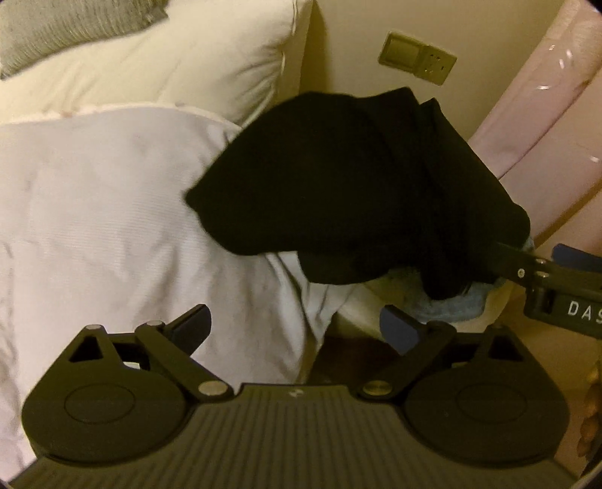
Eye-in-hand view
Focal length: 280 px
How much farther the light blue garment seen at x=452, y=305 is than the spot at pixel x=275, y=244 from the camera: 7.0 centimeters.
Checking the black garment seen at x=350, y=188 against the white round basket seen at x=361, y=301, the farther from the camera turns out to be the white round basket.
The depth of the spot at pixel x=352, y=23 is 40.5 centimeters.
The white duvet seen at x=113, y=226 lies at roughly 26.6 centimeters from the camera.
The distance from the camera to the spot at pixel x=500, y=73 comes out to 43.1 centimeters.
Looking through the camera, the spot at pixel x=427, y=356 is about 7.2 centimeters away.
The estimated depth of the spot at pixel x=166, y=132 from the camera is 31.5 centimeters.
